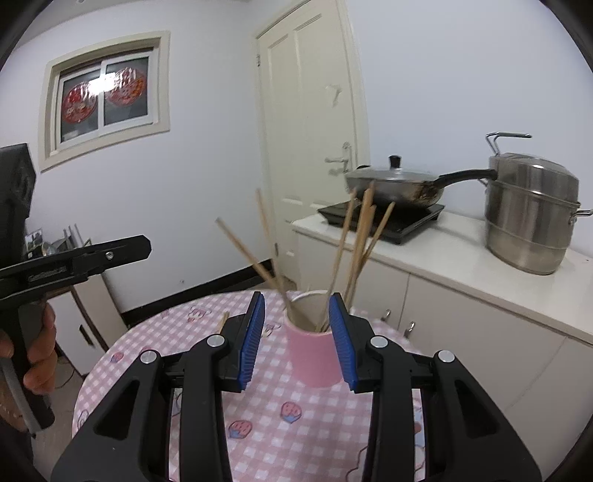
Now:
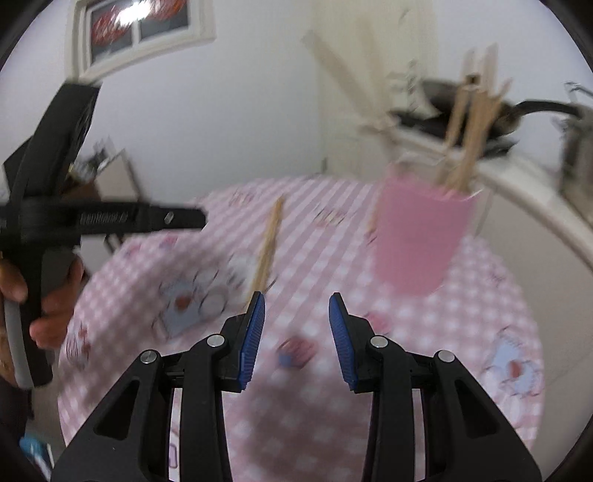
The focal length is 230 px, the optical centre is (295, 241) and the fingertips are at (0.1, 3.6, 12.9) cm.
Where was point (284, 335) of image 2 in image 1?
[231, 419]
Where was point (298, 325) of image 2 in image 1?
[239, 413]
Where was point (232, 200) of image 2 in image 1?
[189, 316]
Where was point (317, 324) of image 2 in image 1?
[251, 412]
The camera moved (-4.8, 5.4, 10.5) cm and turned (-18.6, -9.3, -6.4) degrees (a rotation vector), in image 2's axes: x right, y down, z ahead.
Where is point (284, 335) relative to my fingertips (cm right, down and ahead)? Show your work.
In image 1: (231, 419)
Lens distortion: too large to triangulate
Estimated depth: about 17.4 cm
Right of the camera: about -0.9 cm
Down from the camera: about 7.5 cm
Offset = (right, down, depth) - fingertips = (-0.9, 7.5, 17.4) - (0.1, 3.6, 12.9) = (-1.0, 3.9, 4.5) cm
Between the fingers? no
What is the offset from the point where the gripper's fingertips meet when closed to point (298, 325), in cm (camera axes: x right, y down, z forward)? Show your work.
In image 1: (239, 413)
Lens distortion: too large to triangulate
Estimated depth: about 18.0 cm
Right of the camera: about 0.2 cm
Down from the camera: about 6.9 cm
Offset = (right, down, depth) - fingertips = (0.2, 6.9, 18.0) - (0.1, 3.6, 12.9) = (0.1, 3.3, 5.1) cm
Between the fingers? no
